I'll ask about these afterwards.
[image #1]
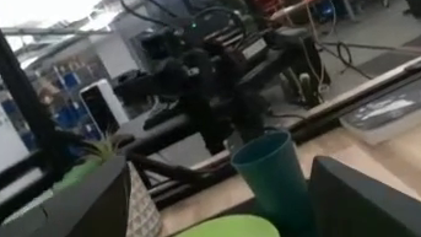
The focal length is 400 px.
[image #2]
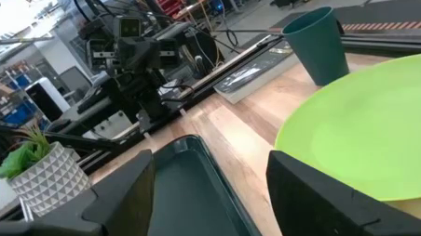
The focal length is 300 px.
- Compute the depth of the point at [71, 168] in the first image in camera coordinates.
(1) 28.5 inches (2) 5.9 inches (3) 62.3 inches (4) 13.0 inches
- 1
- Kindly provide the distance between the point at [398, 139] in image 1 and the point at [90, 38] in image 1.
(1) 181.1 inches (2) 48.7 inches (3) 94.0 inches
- 1
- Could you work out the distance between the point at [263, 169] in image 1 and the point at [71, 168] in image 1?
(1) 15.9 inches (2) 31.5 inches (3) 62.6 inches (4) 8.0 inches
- 1
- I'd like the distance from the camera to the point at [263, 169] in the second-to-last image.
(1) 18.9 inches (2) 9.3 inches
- 1
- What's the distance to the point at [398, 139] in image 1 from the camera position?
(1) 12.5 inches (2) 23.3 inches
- 2
